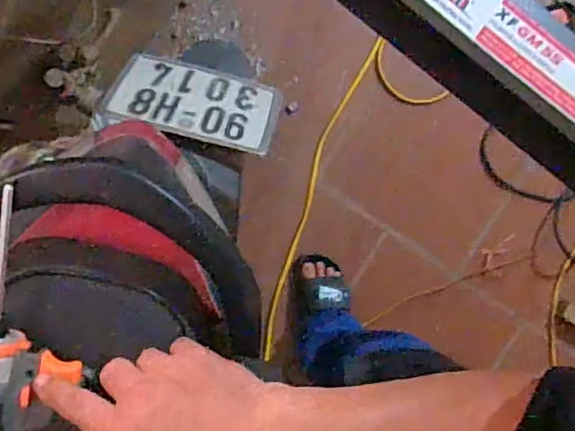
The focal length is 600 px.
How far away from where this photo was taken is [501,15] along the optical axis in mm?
455

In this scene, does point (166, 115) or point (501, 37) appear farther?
point (166, 115)

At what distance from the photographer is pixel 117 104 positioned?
27.29 inches

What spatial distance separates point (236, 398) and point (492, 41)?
326 mm

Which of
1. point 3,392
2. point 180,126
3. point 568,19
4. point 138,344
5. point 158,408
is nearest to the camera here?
point 158,408

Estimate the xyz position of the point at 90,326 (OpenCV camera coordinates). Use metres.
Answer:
(-0.153, 0.086, 0.471)

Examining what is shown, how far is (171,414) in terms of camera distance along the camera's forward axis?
38.1cm

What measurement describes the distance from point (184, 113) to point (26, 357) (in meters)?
0.346

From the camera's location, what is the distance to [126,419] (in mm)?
387

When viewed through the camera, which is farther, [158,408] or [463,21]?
[463,21]

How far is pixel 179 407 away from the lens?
382 millimetres

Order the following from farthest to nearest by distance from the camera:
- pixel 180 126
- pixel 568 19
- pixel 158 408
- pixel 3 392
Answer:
pixel 568 19 > pixel 180 126 > pixel 3 392 > pixel 158 408

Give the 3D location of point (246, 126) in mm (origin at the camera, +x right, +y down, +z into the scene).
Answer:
(-48, -104, 703)

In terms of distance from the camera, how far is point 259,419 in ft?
1.246

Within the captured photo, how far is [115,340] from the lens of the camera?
1.543 ft

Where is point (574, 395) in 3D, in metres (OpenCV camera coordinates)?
(0.161, 0.101, 0.328)

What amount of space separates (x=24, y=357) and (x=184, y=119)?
33.7cm

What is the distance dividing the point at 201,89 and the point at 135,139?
274 millimetres

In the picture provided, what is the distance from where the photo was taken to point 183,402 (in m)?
0.383

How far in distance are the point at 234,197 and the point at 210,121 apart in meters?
0.094

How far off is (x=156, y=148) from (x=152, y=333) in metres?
0.146

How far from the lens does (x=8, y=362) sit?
16.99 inches
